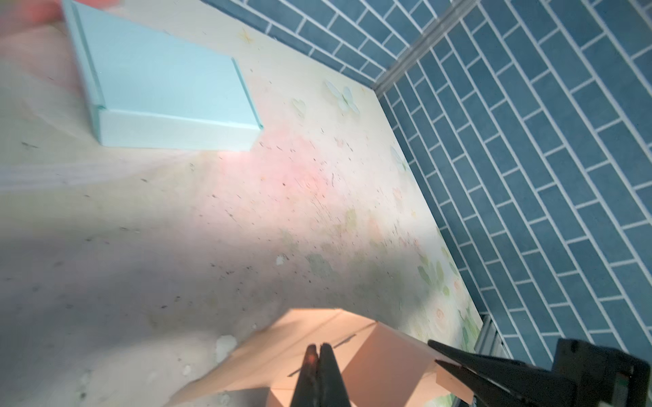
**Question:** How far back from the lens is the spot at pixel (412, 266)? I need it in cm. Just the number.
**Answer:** 47.5

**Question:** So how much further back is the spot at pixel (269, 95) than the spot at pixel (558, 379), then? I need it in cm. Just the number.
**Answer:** 24.3

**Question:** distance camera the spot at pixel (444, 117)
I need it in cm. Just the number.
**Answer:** 66.9

